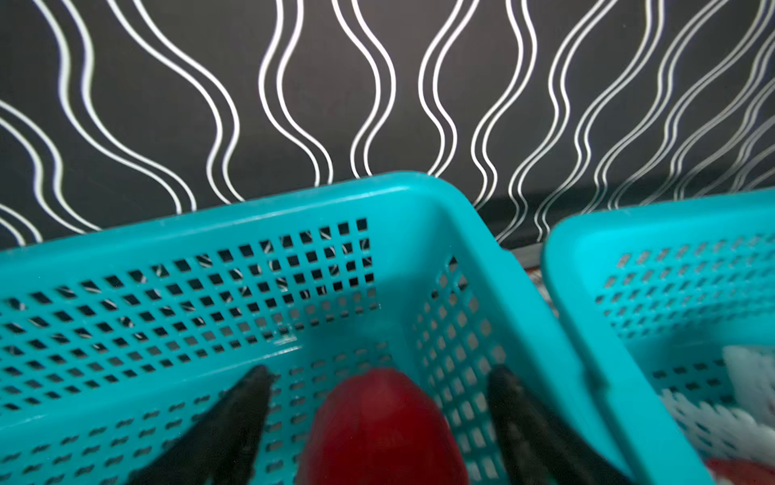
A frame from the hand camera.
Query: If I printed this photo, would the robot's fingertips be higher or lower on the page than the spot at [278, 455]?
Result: higher
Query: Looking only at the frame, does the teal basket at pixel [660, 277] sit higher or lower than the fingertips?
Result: higher
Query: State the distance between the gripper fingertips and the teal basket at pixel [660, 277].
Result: 6.3 inches
